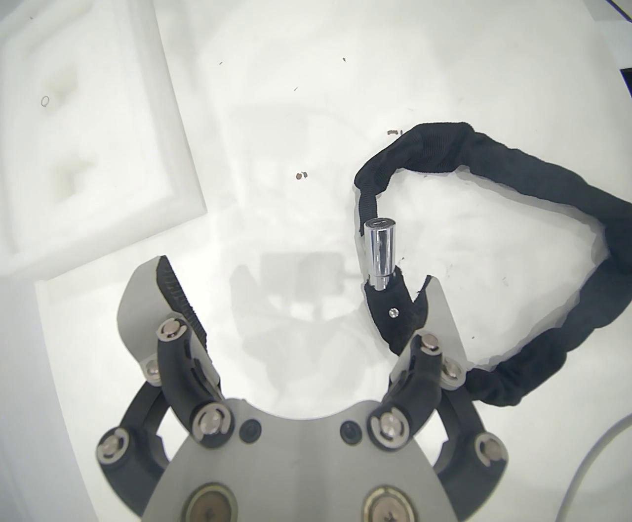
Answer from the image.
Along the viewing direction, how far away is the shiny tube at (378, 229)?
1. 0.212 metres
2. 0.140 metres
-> 2
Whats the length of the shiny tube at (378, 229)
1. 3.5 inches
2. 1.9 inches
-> 2
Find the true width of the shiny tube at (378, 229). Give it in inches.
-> 0.7 inches
